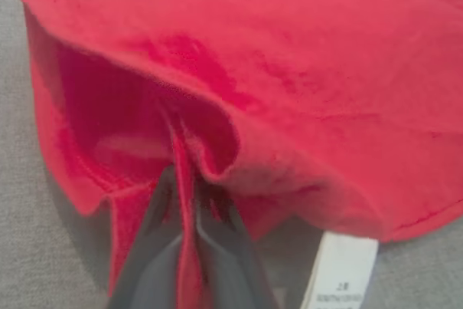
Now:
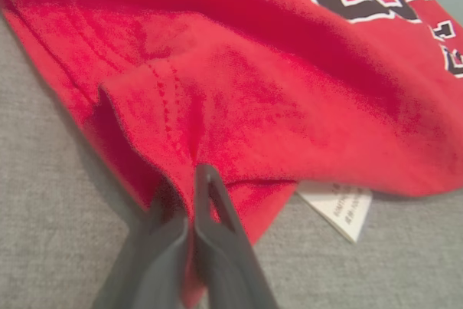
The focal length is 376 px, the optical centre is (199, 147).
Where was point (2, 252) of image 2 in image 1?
out of view
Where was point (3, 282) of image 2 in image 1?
out of view
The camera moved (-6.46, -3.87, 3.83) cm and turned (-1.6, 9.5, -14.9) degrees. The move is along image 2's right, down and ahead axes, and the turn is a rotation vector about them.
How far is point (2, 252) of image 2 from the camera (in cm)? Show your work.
Match in image 1: out of view, so can't triangulate
Depth by eye ≈ 8.7 cm
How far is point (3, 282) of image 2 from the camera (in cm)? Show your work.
Match in image 1: out of view, so can't triangulate
Depth by eye ≈ 8.4 cm
